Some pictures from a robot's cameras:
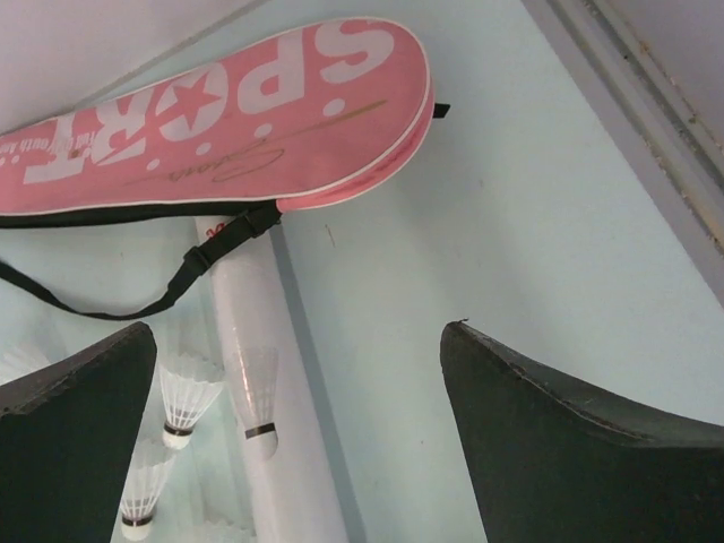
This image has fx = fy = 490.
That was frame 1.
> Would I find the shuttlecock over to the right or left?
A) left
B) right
A)
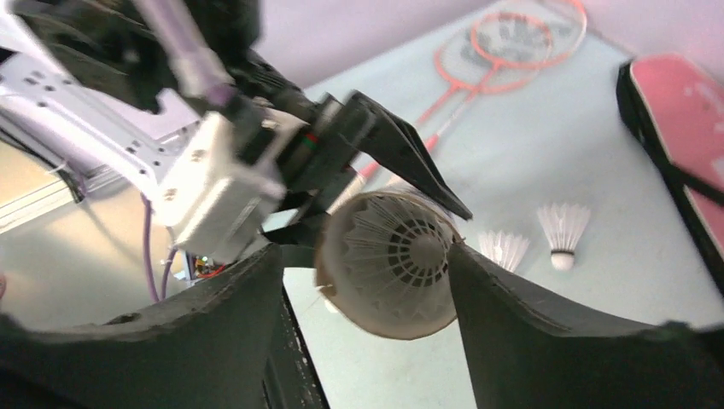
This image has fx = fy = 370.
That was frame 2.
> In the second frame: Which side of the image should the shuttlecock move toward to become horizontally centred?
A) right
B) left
B)
